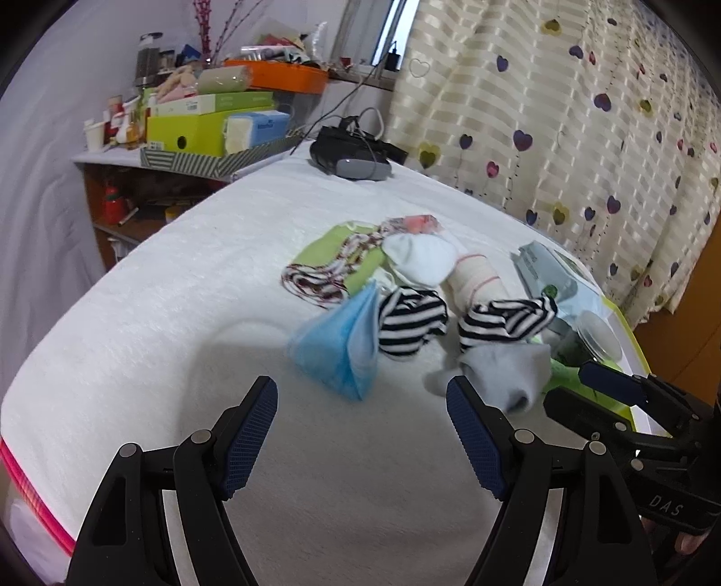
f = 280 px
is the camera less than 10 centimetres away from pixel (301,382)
no
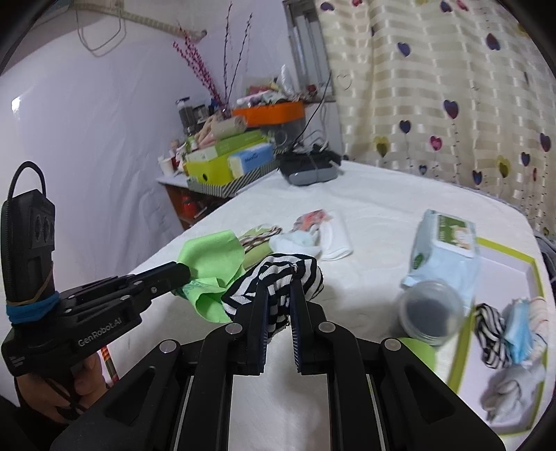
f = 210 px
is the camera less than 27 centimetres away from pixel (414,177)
no
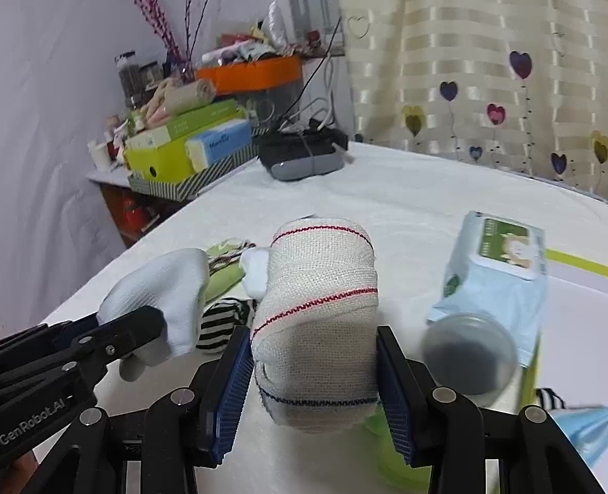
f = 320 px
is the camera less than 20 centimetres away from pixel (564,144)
no
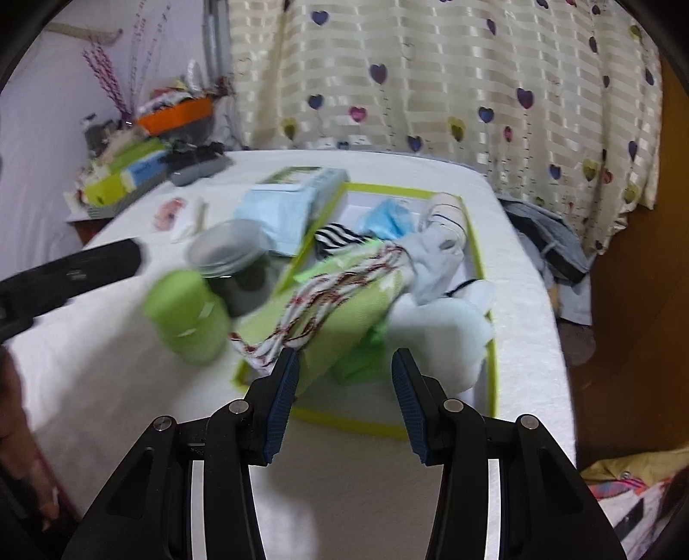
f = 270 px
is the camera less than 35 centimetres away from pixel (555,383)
yes
